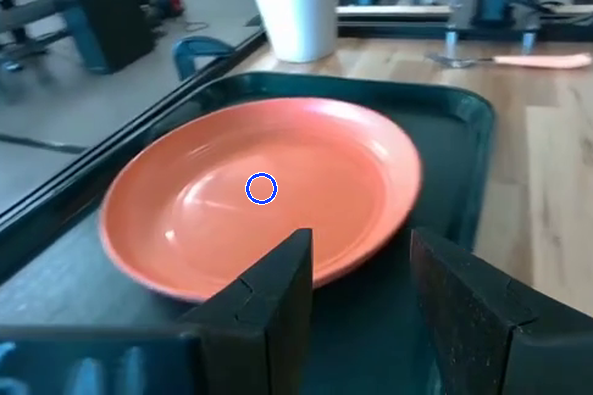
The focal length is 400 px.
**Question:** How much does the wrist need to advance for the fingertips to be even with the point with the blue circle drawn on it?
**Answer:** 0.233 m.

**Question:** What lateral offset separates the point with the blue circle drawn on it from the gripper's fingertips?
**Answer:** 0.073 m left.

